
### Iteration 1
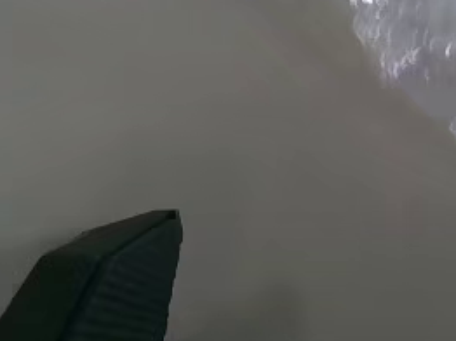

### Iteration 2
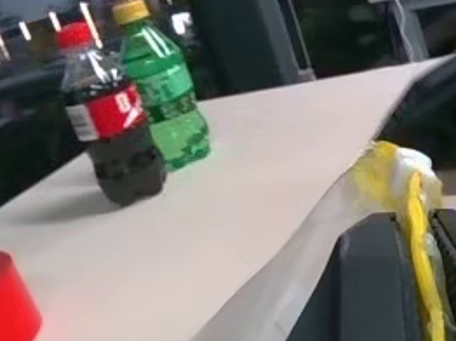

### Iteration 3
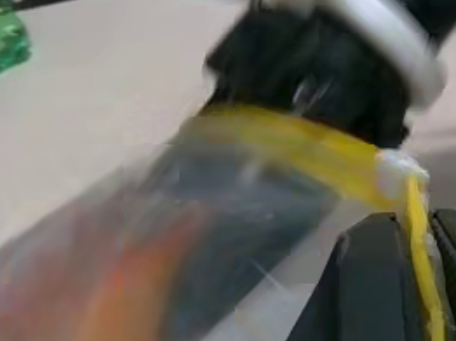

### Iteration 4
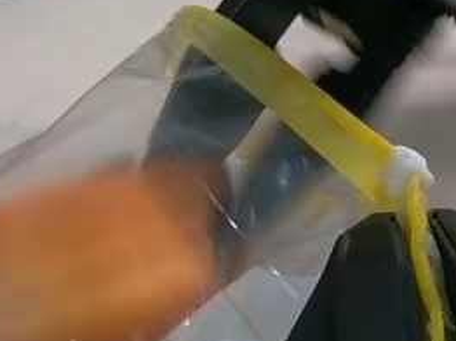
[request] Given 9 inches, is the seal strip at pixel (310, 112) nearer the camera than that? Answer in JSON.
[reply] {"value": true}
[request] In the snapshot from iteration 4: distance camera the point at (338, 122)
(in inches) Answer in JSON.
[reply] {"value_in": 4.9}
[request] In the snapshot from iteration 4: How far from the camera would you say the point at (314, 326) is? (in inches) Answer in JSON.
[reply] {"value_in": 2.8}
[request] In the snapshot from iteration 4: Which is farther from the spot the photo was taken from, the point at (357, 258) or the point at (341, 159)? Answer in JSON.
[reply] {"value": "point at (341, 159)"}
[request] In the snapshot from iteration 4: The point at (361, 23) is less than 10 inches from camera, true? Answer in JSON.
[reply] {"value": true}
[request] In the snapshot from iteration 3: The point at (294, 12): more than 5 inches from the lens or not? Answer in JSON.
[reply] {"value": true}
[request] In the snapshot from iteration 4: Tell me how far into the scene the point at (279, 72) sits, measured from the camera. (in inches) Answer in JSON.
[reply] {"value_in": 5.6}
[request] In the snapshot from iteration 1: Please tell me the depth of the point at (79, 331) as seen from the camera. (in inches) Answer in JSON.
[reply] {"value_in": 2.7}
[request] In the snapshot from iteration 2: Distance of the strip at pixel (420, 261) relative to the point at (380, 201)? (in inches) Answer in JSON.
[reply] {"value_in": 1.4}
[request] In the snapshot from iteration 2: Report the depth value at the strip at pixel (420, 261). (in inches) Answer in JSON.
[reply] {"value_in": 3.2}
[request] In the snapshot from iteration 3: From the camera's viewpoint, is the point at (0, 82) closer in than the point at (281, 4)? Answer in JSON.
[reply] {"value": false}
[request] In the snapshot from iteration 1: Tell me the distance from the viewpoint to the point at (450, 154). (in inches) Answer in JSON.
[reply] {"value_in": 6.3}
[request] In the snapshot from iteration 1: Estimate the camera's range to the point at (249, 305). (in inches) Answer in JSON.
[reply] {"value_in": 4.7}
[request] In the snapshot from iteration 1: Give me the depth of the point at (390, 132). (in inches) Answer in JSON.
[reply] {"value_in": 6.0}
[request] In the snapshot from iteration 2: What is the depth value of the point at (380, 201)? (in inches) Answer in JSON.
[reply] {"value_in": 4.6}
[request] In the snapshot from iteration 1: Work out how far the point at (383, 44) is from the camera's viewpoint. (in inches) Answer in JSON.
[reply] {"value_in": 6.2}
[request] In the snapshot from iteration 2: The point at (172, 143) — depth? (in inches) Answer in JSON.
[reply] {"value_in": 25.5}
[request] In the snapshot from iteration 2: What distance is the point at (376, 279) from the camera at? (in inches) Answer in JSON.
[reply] {"value_in": 2.9}
